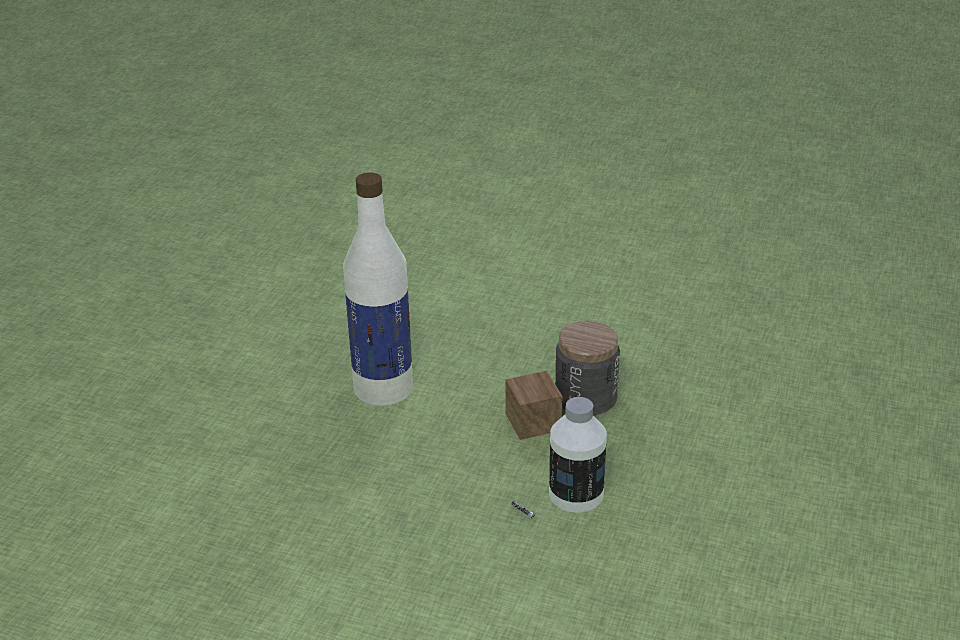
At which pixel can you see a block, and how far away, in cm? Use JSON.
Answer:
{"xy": [532, 404], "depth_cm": 156.3}

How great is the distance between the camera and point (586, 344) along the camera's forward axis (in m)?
1.583

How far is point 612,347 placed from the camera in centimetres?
157.9

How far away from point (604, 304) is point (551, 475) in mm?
409

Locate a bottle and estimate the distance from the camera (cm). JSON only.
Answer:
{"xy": [577, 458], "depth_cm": 143.8}

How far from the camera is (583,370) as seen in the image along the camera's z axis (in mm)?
1578

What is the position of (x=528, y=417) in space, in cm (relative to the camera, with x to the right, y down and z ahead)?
(5.8, 11.7, 157.3)

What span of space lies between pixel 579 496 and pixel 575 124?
0.978 meters

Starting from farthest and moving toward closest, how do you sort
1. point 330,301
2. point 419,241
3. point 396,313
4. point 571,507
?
point 419,241
point 330,301
point 396,313
point 571,507

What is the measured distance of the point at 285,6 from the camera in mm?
2757

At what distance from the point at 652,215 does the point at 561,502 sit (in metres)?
0.676

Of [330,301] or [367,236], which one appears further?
[330,301]

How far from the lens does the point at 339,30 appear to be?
264.6cm

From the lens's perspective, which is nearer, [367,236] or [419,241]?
[367,236]

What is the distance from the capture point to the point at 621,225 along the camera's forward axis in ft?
6.564

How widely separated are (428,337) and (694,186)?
578 millimetres

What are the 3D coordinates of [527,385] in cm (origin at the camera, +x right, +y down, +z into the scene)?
(5.7, 7.9, 158.9)

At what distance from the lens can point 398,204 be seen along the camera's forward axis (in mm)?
2063

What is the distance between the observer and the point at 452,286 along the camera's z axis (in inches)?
73.56
